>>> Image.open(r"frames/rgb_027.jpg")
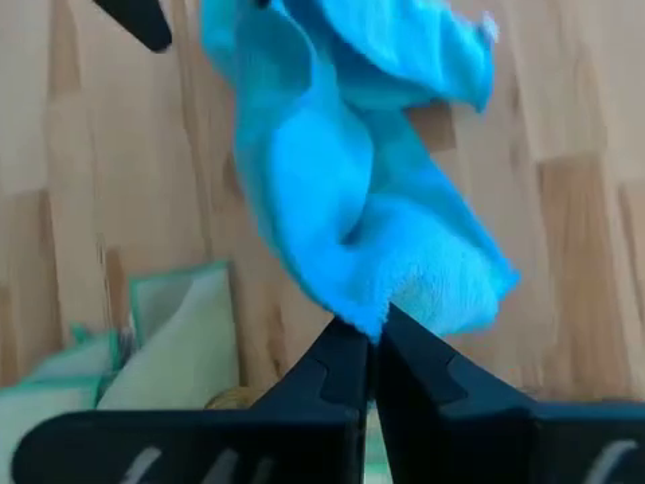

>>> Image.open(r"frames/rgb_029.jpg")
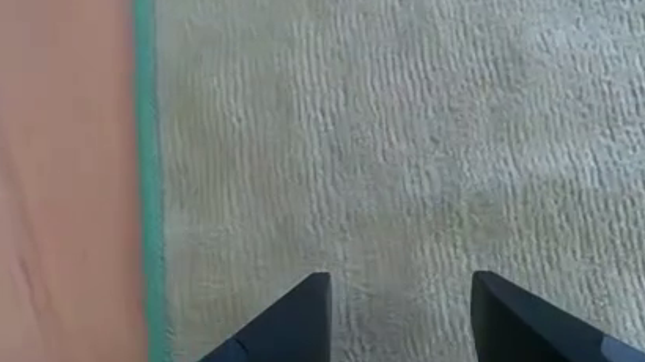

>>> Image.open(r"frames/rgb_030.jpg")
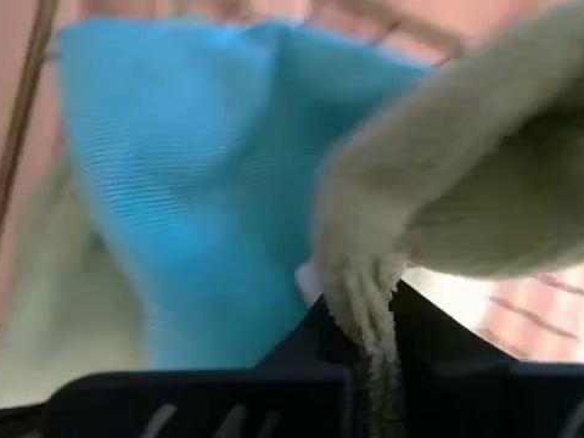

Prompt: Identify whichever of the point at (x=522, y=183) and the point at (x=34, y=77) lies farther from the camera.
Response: the point at (x=34, y=77)

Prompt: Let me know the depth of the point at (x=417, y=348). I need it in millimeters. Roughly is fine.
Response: 63 mm

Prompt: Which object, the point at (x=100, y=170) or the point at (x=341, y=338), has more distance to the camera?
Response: the point at (x=100, y=170)

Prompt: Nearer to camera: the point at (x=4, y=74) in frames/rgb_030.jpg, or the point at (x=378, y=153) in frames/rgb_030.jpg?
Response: the point at (x=378, y=153) in frames/rgb_030.jpg

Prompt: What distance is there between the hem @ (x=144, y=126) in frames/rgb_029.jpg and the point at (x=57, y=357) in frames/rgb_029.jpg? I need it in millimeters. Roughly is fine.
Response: 62 mm

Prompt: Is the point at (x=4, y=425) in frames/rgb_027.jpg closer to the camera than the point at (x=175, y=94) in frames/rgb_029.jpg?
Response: no

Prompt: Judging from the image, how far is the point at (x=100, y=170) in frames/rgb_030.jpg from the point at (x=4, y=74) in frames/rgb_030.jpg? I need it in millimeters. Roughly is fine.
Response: 166 mm

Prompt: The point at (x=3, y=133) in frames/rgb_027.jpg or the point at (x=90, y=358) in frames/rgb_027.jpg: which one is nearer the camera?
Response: the point at (x=90, y=358) in frames/rgb_027.jpg

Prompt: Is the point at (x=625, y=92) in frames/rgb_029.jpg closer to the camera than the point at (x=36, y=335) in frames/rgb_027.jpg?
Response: yes

